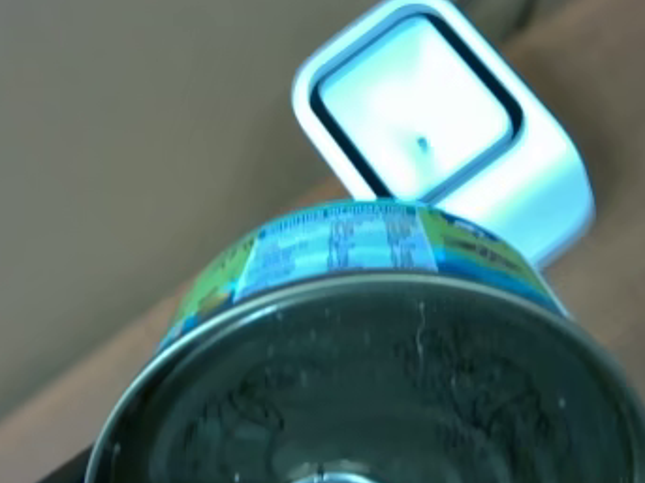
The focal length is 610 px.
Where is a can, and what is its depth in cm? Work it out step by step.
Pixel: (378, 425)
Opposite edges: (126, 391), (630, 391)
Size in the image = 630 − 126 = 504 px
Physical size ≈ 6.2 cm
Distance from the camera = focal length × physical size ÷ size in the image = 610 × 6.2 ÷ 504 = 7.5 cm
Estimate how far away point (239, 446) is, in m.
0.078
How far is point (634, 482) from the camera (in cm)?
8.1
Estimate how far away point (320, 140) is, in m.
0.275
